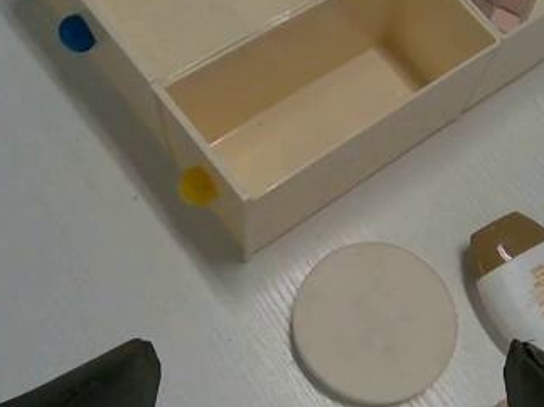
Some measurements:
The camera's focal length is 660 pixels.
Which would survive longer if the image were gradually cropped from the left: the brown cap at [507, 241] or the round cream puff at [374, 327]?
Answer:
the brown cap
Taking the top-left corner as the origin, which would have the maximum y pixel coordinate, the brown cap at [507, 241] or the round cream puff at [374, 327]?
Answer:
the round cream puff
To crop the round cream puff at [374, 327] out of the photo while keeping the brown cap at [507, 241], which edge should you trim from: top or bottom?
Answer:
bottom
